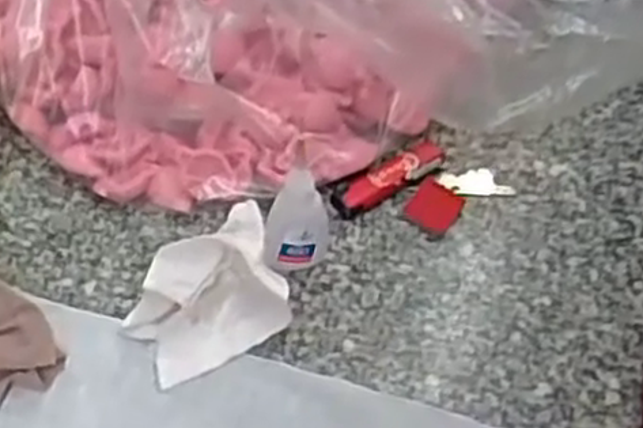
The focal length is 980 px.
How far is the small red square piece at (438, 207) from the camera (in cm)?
57.8
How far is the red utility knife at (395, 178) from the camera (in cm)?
58.8
